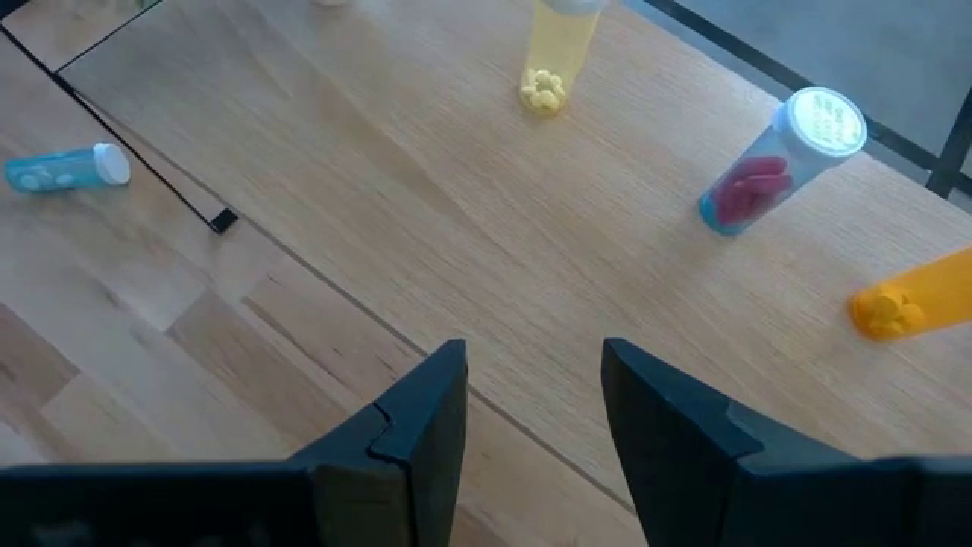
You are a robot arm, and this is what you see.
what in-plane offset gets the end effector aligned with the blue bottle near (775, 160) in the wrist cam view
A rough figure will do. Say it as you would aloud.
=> Right: eight centimetres, then up: three centimetres
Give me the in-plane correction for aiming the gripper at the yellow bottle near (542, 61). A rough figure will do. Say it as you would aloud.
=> Right: one centimetre, then up: seven centimetres
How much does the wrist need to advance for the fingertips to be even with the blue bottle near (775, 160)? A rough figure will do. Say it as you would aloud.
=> Seven centimetres
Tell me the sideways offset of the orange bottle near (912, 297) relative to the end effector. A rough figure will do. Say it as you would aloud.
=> Right: fourteen centimetres
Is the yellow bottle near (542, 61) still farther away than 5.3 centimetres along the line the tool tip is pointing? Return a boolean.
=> True
